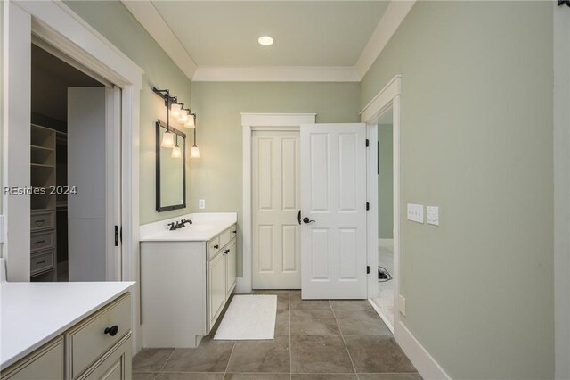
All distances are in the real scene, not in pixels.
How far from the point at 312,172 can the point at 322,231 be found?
700mm

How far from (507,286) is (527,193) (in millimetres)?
408

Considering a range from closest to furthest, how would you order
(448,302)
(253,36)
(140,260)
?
1. (448,302)
2. (140,260)
3. (253,36)

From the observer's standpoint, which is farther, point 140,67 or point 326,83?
point 326,83

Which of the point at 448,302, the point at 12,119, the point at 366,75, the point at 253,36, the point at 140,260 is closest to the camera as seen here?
the point at 12,119

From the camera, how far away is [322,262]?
2.86m

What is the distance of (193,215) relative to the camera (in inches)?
120

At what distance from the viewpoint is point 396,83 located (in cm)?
198

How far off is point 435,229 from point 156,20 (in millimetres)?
2717

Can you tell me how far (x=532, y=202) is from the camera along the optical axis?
3.07 feet

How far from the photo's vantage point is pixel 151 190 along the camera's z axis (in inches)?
85.9

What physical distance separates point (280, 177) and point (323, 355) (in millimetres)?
1985

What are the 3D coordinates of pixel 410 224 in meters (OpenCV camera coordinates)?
(0.94, 0.26, 1.83)

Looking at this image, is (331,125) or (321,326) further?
(331,125)

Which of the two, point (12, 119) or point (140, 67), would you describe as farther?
point (140, 67)

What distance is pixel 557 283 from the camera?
0.85m

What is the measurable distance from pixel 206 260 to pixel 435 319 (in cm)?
165

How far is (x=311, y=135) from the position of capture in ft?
9.45

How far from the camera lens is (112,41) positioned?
1.72 metres

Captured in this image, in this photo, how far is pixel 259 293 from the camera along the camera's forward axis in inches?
120

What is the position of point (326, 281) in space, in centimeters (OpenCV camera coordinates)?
(48, 106, 286)

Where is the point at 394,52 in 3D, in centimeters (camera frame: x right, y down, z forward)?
(93, -117, 208)

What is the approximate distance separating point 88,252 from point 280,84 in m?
2.64
